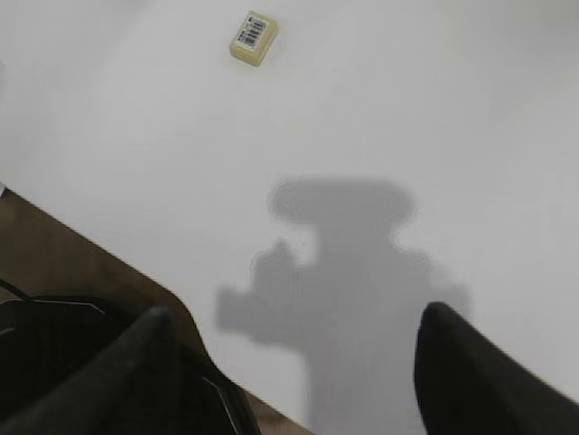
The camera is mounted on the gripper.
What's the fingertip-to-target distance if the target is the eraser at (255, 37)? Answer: Something like 11.1 in.
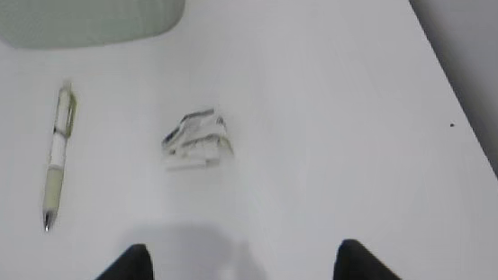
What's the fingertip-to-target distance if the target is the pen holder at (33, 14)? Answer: Something like 14.5 in.
